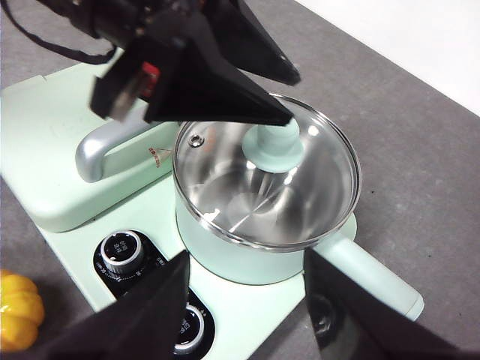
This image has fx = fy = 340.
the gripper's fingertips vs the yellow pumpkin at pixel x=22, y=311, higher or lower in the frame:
Higher.
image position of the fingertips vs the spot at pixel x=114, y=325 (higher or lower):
Higher.
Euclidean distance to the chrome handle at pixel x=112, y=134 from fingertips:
21.7 cm.
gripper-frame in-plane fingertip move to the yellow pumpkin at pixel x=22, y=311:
18.4 cm left; 13.0 cm down.
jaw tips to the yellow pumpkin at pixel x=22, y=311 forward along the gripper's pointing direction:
11.5 cm.
